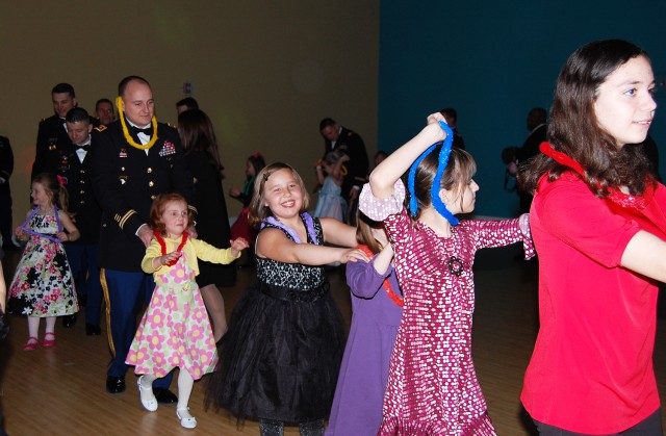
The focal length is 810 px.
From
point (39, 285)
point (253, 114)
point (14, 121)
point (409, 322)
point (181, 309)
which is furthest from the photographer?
point (253, 114)

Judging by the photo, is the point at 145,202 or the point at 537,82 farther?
the point at 537,82

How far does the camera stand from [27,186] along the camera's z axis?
10688 mm

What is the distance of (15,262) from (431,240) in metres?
7.77

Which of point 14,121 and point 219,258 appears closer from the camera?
point 219,258

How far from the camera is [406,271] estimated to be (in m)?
2.58

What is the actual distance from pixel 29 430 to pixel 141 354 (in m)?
0.66

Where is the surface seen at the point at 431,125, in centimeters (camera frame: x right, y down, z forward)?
(27, -26, 224)

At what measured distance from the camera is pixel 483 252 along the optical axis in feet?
35.5

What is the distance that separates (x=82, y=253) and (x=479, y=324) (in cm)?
323

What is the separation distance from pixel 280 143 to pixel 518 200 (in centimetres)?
396

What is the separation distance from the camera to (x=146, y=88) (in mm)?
4441

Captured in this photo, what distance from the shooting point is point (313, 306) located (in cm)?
349

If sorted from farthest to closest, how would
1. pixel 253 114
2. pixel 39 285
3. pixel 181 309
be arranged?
1. pixel 253 114
2. pixel 39 285
3. pixel 181 309

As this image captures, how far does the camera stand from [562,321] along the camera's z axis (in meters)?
1.89

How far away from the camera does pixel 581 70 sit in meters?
1.87

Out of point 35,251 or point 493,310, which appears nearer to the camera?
point 35,251

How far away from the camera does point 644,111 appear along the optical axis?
5.94ft

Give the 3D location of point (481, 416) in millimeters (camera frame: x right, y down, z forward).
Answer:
(463, 621, 2523)

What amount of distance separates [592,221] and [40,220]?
4.89 meters

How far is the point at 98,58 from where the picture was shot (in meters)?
11.1

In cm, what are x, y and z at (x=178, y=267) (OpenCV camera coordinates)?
(-81, 26, 422)

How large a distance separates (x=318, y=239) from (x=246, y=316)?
0.47m
